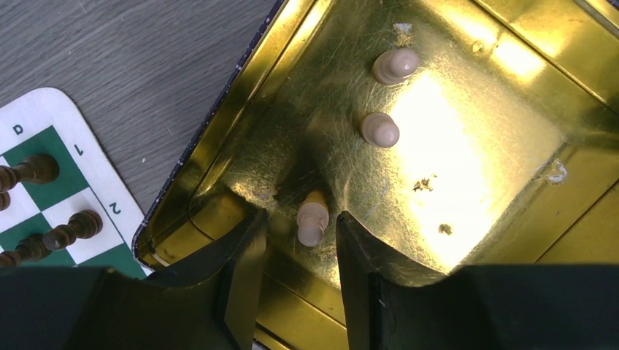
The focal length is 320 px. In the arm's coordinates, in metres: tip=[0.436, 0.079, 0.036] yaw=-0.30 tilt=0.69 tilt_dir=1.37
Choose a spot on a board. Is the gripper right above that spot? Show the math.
Board: pixel (44, 127)
Where the gripper would land: (299, 217)
Gap right in the picture ≈ -0.140 m
Gap up in the picture ≈ 0.043 m
Picture right, in the arm's axes = (cos(yaw), sin(yaw)) = (cos(-0.30), sin(-0.30)) = (0.955, -0.296)
Picture up, in the arm's axes = (-sin(yaw), cos(yaw)) = (0.296, 0.955)
Move = gap right × picture right + gap up × picture up = -0.140 × (0.955, -0.296) + 0.043 × (0.296, 0.955) = (-0.121, 0.083) m
Goal = tip + move = (0.436, 0.079) + (-0.121, 0.083) = (0.315, 0.162) m
Distance to move = √((-0.121)² + 0.083²) = 0.147 m
Lined up (within 0.02 m)? 0.147 ≥ 0.02, so no
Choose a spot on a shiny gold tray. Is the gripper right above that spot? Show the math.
Shiny gold tray: pixel (504, 109)
Where the gripper would land: (299, 217)
Gap right in the picture ≈ 0.097 m
Gap up in the picture ≈ 0.050 m
Picture right, in the arm's axes = (cos(yaw), sin(yaw)) = (cos(-0.30), sin(-0.30)) = (0.955, -0.296)
Picture up, in the arm's axes = (-sin(yaw), cos(yaw)) = (0.296, 0.955)
Move = gap right × picture right + gap up × picture up = 0.097 × (0.955, -0.296) + 0.050 × (0.296, 0.955) = (0.107, 0.019) m
Goal = tip + move = (0.436, 0.079) + (0.107, 0.019) = (0.543, 0.098) m
Distance to move = √(0.107² + 0.019²) = 0.109 m
Lined up (within 0.02 m)? 0.109 ≥ 0.02, so no
